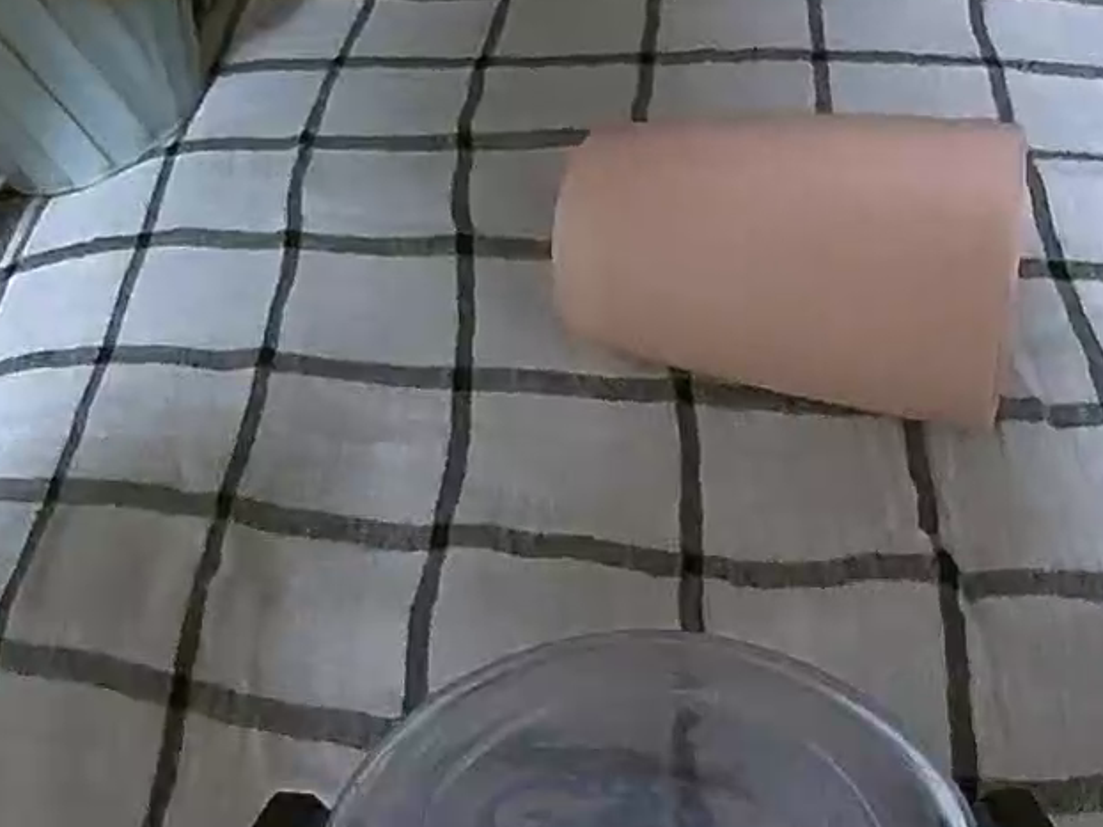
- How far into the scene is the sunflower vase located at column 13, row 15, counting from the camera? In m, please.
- Roughly 0.288 m from the viewpoint.
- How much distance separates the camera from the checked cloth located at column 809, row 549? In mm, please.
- The checked cloth located at column 809, row 549 sits about 248 mm away.
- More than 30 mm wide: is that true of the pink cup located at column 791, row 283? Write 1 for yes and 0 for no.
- 1
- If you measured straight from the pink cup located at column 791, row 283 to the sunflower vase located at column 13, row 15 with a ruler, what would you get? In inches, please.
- Around 10.8 in.
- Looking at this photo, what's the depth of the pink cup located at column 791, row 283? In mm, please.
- That's 231 mm.
